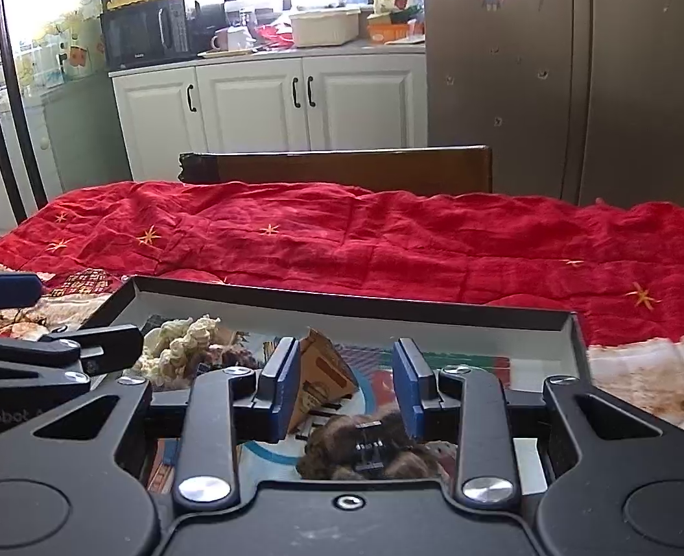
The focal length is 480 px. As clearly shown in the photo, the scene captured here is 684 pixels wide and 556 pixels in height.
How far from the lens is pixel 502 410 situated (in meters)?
0.079

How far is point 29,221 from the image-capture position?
1.773ft

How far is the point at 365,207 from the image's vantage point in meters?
0.488

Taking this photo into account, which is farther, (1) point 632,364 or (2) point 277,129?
(2) point 277,129

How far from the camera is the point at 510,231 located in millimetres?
432

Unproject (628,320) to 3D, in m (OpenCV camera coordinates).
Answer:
(0.212, 0.036, 0.314)

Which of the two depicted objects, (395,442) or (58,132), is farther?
(58,132)

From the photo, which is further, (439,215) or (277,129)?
(277,129)

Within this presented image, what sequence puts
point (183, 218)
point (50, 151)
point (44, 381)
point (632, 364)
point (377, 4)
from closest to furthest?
1. point (44, 381)
2. point (632, 364)
3. point (183, 218)
4. point (377, 4)
5. point (50, 151)

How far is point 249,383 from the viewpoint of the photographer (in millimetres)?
98

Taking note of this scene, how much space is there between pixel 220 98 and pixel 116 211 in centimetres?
138.5

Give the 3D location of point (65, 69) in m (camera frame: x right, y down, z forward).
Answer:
(-1.263, -0.910, 1.773)

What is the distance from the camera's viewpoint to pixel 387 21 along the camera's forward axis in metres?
1.607

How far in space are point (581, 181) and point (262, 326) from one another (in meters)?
1.197

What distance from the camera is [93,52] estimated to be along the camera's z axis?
183.9 cm

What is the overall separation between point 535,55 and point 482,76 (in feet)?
0.517

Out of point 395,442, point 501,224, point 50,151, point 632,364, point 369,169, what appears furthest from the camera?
point 50,151

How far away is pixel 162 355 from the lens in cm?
27.9

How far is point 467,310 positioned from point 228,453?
24.8cm

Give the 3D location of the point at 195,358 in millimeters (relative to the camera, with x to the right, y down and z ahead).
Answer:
(-87, 49, 278)

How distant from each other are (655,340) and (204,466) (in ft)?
1.078

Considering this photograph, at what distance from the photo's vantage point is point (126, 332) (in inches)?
7.38

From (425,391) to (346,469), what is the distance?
0.109 meters
